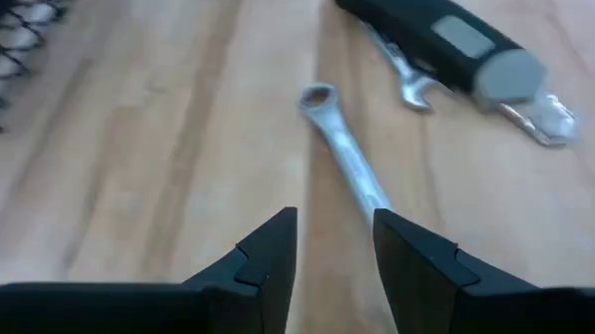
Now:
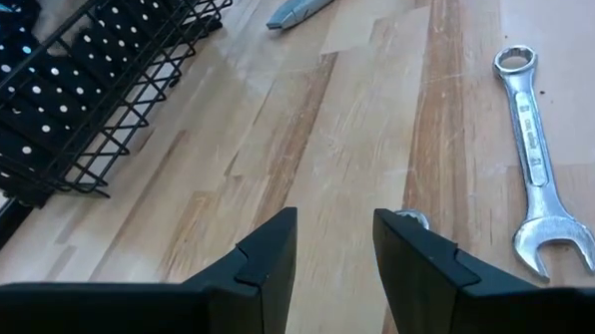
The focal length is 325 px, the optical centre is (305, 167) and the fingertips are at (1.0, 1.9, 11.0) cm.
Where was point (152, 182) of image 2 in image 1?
[59, 109]
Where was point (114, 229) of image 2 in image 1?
[15, 164]
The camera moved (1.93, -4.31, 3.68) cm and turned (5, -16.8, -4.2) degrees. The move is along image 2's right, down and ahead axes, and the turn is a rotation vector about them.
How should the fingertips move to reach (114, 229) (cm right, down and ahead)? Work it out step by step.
Match in image 1: (15, 164)
Lens distortion: small
Without the rotation = (15, 164) rotated by (-5, 16.8, 4.2) degrees = (154, 176)
Shift in y = 176 - 229 = -53 px
Pixels from centre = 176 - 167 = 9 px
Depth = (focal length * move down - pixels from centre * move ahead) / shift = (325 * (-4.31) - 9 * 3.68) / (-53) = (-1400.75 - 33.12) / (-53) = -1433.87 / (-53) = 27.1 cm
Right of the camera ~ -16.2 cm
Down from the camera ~ 5.3 cm
From the fingertips = (right, down, depth) - fingertips = (-16.2, 5.3, 27.1) - (1.0, 1.9, 11.0) = (-17.2, 3.4, 16.1) cm
Between the fingers? no
